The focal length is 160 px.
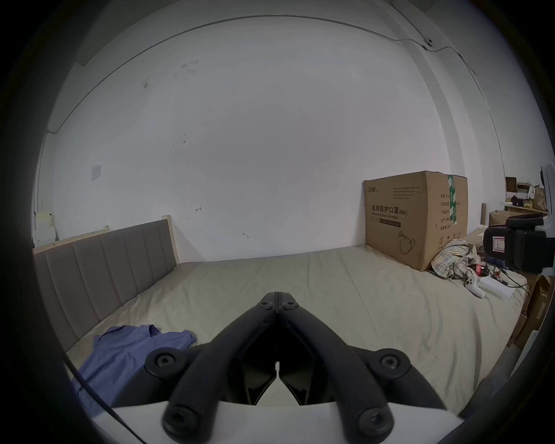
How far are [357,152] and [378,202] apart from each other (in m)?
0.42

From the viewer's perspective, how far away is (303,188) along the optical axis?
3.670 feet

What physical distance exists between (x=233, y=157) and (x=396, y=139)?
1.39 metres

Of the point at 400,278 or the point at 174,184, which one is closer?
the point at 400,278

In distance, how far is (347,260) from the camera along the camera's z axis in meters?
0.92

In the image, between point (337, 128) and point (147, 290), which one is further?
point (337, 128)

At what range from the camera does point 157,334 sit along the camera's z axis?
355 millimetres

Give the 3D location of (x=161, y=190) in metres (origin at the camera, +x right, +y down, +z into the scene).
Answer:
(-0.916, -0.256, 1.068)

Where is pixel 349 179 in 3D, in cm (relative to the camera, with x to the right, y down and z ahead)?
(53.3, -32.4, 112.2)

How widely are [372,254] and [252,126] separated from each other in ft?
3.95

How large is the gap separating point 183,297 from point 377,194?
1277 mm

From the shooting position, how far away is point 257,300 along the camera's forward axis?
1.995 ft

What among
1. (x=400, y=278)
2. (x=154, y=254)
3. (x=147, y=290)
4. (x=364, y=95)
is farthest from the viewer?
(x=364, y=95)

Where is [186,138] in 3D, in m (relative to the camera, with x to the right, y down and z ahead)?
(-0.700, -0.647, 1.027)

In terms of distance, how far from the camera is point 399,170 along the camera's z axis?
1.12m

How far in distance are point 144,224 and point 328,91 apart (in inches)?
65.22

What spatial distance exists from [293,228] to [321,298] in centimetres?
62.9

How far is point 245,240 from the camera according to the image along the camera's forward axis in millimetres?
1149

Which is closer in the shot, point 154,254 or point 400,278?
point 400,278

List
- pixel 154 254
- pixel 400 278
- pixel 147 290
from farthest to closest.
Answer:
pixel 154 254, pixel 147 290, pixel 400 278

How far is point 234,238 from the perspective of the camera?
1.15 m

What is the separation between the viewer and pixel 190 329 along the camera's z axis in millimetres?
418

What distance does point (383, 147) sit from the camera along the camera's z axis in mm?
1089
